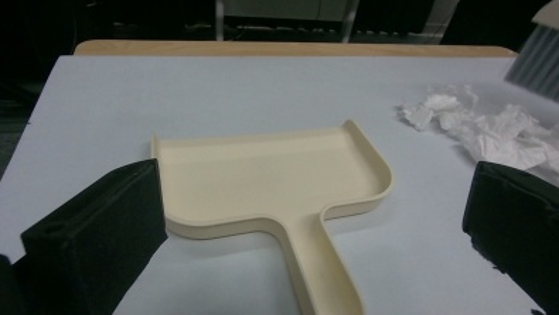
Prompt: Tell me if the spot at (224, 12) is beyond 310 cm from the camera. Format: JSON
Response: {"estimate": false}

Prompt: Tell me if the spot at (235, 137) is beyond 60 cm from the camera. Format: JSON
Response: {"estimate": false}

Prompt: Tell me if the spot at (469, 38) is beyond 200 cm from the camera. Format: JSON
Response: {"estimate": false}

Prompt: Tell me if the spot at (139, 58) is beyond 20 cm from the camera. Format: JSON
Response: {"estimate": true}

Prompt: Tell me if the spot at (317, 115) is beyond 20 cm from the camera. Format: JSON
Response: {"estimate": true}

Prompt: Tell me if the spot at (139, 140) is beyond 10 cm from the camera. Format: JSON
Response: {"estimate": true}

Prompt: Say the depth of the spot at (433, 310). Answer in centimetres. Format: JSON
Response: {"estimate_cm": 17}

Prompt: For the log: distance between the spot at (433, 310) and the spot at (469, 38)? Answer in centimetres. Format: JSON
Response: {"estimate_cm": 154}

